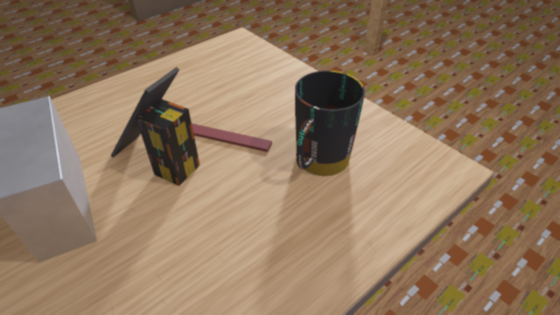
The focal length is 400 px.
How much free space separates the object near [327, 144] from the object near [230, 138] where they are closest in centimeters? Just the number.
4.2
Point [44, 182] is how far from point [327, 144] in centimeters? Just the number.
32.6
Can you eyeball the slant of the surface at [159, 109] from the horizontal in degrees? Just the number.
0
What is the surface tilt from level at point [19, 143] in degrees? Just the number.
0
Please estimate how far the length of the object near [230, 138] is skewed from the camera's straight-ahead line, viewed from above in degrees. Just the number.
71
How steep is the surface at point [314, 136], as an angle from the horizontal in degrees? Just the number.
87
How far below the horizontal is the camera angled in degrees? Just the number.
44
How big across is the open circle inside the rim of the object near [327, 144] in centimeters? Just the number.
8.5
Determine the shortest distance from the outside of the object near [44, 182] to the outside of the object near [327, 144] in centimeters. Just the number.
26.0
